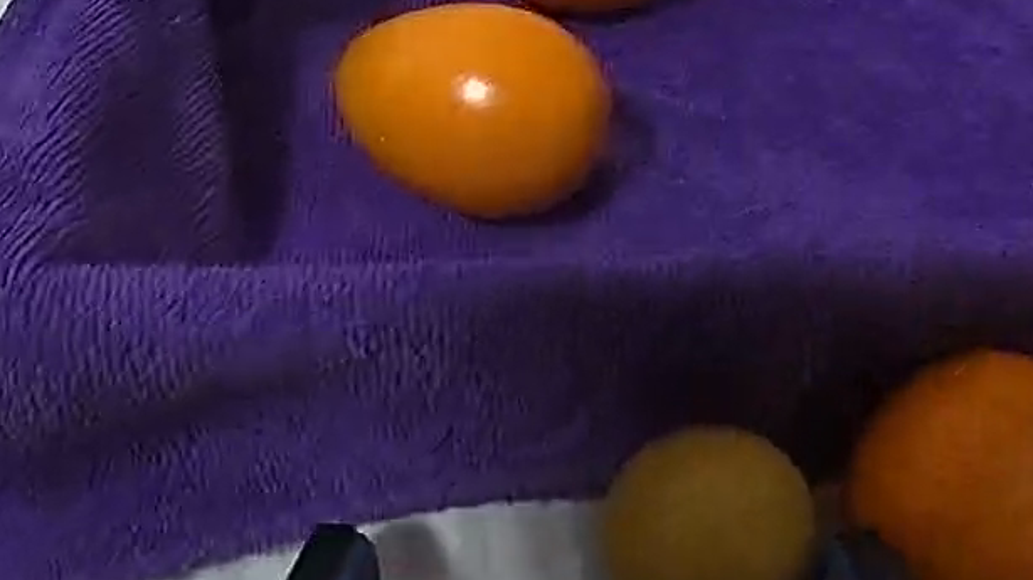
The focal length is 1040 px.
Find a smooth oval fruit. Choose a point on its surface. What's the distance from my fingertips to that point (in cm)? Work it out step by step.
Where the fingertips would meet: at (594, 556), depth ≈ 13.1 cm
Smooth oval fruit: at (475, 110), depth ≈ 14.1 cm
Ahead = object depth − fingertip depth = 14.1 − 13.1 = 1.0 cm
Right of the fingertips ≈ -1.6 cm
Down from the fingertips ≈ -5.9 cm
Total distance = √(ahead² + right² + down²) = √(1.0² + (-1.6)² + (-5.9)²) = 6.2 cm
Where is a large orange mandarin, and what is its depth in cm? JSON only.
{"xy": [993, 493], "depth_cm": 11.2}
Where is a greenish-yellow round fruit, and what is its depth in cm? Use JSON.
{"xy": [710, 538], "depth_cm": 11.3}
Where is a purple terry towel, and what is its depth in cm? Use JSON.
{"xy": [783, 216], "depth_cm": 16.9}
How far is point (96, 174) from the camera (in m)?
0.115
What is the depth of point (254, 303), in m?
0.106
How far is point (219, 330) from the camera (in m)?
0.105
